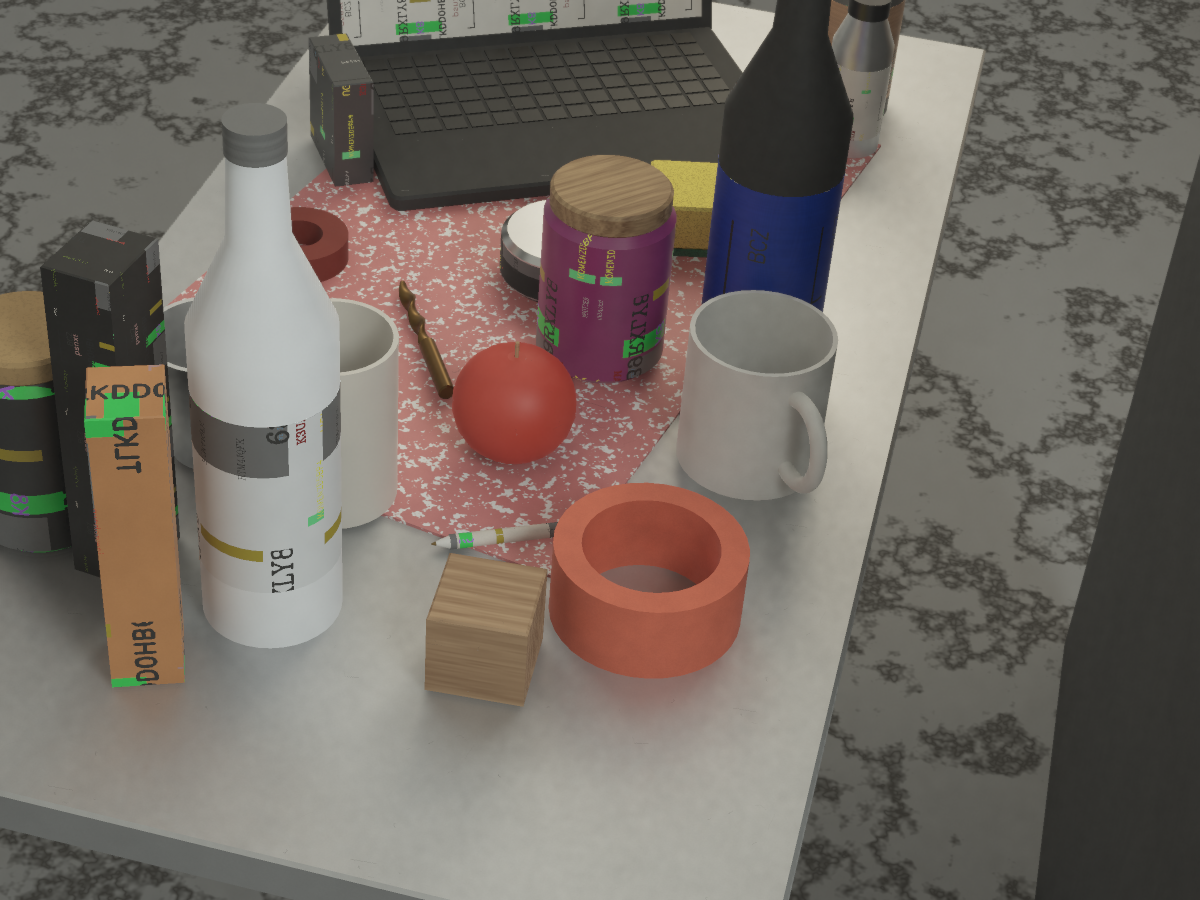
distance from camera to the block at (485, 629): 1.10 metres
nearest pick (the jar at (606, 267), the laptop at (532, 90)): the jar
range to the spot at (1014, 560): 2.20 metres
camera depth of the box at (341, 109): 1.47 metres
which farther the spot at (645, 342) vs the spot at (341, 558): the spot at (645, 342)
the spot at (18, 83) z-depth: 2.82 metres
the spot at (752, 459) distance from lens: 1.25 metres
